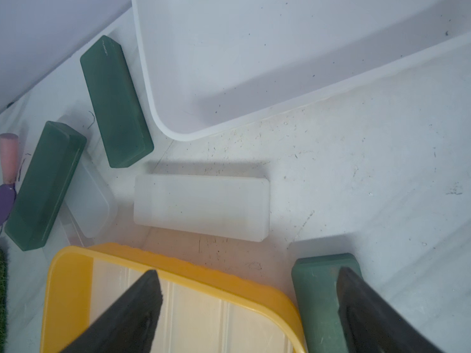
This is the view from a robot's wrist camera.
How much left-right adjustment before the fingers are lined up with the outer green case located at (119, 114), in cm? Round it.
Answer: It comes to 20 centimetres left.
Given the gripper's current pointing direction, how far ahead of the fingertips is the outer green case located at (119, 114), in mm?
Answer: 258 millimetres in the pointing direction.
